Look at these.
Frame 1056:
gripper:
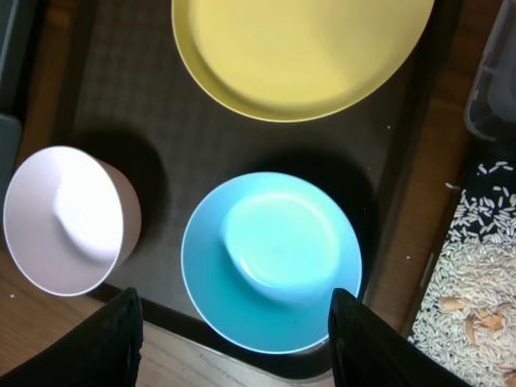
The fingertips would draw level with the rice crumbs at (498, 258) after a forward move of 118 millimetres.
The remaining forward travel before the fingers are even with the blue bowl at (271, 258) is 150 millimetres.
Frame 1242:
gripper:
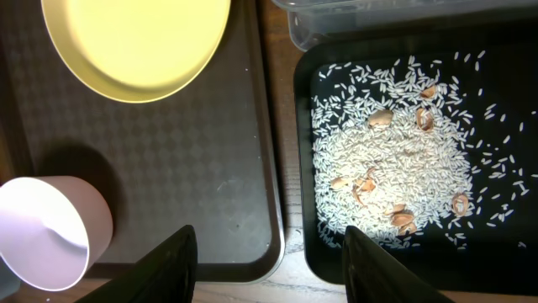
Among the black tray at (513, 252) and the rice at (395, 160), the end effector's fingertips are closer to the rice.
